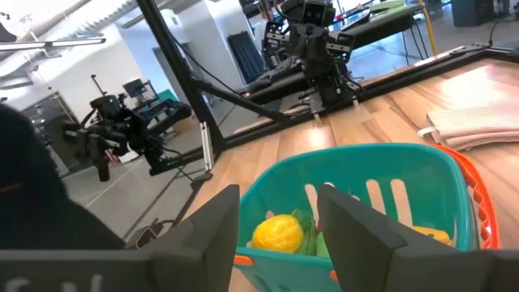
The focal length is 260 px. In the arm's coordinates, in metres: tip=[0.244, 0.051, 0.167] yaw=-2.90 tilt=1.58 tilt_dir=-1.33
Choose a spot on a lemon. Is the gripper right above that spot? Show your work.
Lemon: at (277, 231)
Going straight down, the gripper lands: below the picture
Gap right in the picture: about -0.041 m
Gap up in the picture: about 0.137 m
Picture right, in the arm's axes = (cos(yaw), sin(yaw)) = (cos(-2.90), sin(-2.90)) = (-0.971, -0.239)
Picture up, in the arm's axes = (-sin(yaw), cos(yaw)) = (0.239, -0.971)
Move = gap right * picture right + gap up * picture up = -0.041 * (-0.971, -0.239) + 0.137 * (0.239, -0.971) = (0.073, -0.123) m
New position = tip + move = (0.244, 0.051) + (0.073, -0.123) = (0.317, -0.072) m
Length of the move = sqrt(0.073^2 + (-0.123)^2) = 0.143 m
Lined up (within 0.02 m)? 0.143 >= 0.02, so no
